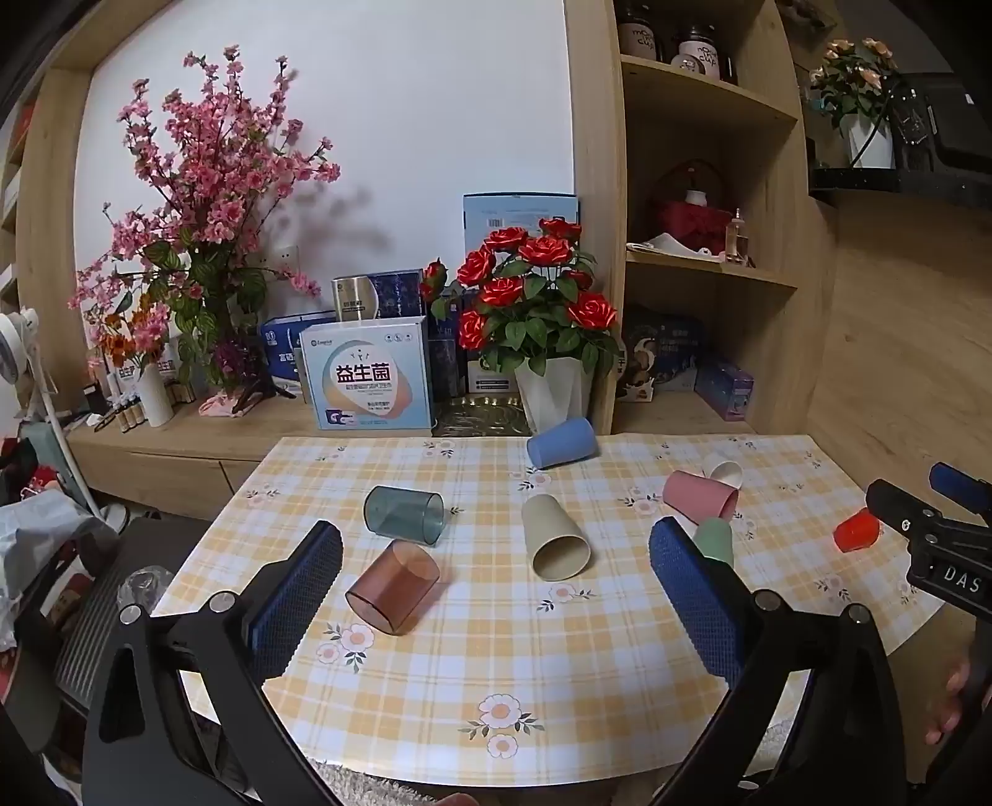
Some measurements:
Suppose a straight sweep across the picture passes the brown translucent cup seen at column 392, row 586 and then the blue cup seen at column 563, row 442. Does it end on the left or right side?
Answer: right
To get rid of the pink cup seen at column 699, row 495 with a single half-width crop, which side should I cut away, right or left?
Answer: right
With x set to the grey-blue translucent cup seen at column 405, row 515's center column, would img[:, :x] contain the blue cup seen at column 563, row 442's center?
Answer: no
